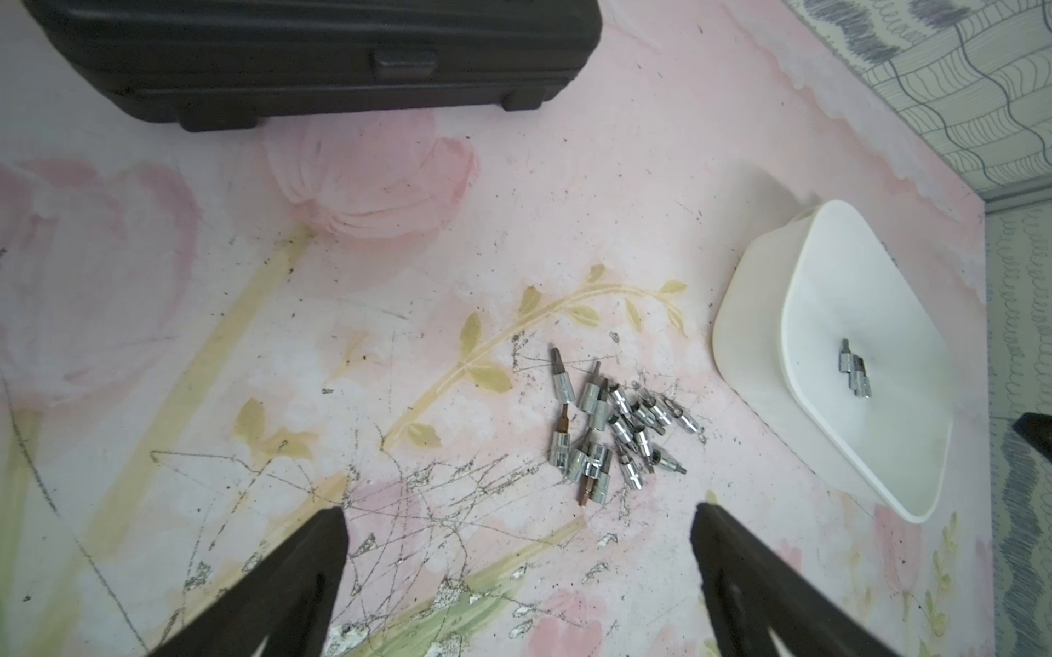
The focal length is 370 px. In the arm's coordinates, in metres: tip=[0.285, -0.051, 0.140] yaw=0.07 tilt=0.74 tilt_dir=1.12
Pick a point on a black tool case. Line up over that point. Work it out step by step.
Black tool case: at (210, 64)
Going straight down, the gripper lands at: (429, 451)
Gap right in the image ≈ -0.096 m
Gap up in the image ≈ 0.146 m
Image right, in the arm's axes = (cos(yaw), sin(yaw)) = (cos(0.07), sin(0.07)) = (0.998, 0.070)
Image up, in the arm's axes = (-sin(yaw), cos(yaw)) = (-0.070, 0.998)
Move = gap right · image right + gap up · image up = -0.096 · (0.998, 0.070) + 0.146 · (-0.070, 0.998) = (-0.106, 0.139) m
New position = tip + move = (0.285, -0.051) + (-0.106, 0.139) = (0.179, 0.088) m
Distance to move = √((-0.106)² + 0.139²) = 0.175 m
Lined up to begin with (within 0.02 m)? 0.175 ≥ 0.02, so no
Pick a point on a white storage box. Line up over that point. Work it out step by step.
White storage box: at (819, 288)
Going straight down, the gripper lands at: (429, 451)
Gap right in the image ≈ 0.364 m
Gap up in the image ≈ 0.116 m
Image right, in the arm's axes = (cos(yaw), sin(yaw)) = (cos(0.07), sin(0.07)) = (0.998, 0.070)
Image up, in the arm's axes = (-sin(yaw), cos(yaw)) = (-0.070, 0.998)
Move = gap right · image right + gap up · image up = 0.364 · (0.998, 0.070) + 0.116 · (-0.070, 0.998) = (0.355, 0.141) m
New position = tip + move = (0.285, -0.051) + (0.355, 0.141) = (0.640, 0.090) m
Distance to move = √(0.355² + 0.141²) = 0.382 m
Lined up to begin with (within 0.02 m)? 0.382 ≥ 0.02, so no
